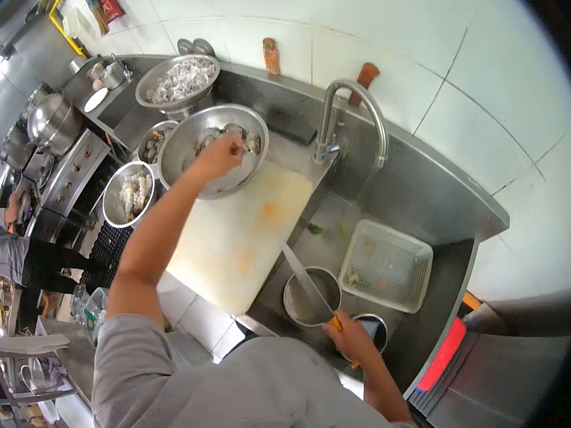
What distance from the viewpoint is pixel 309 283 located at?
455mm

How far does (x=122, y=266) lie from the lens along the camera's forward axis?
0.823ft

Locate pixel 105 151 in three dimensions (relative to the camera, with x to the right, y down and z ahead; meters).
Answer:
(-1.290, -0.472, 1.149)

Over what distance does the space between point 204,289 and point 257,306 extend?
356 millimetres

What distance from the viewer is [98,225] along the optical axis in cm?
142.7

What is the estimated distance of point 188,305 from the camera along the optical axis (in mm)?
1210

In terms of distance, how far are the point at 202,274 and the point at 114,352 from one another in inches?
14.21

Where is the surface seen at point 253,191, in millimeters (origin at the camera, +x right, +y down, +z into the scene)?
(-85, -61, 578)

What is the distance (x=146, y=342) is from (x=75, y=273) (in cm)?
228.7

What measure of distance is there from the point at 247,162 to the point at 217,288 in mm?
331

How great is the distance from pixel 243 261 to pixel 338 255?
1.320 ft

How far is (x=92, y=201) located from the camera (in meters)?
1.334

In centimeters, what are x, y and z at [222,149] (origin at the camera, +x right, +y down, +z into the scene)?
(-11.1, -11.6, 36.9)

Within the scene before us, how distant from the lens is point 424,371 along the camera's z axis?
39.3cm

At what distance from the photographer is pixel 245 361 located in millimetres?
313

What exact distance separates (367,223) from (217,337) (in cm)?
113.8

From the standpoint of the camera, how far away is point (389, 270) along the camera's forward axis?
2.474 ft

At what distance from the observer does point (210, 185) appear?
1.738ft
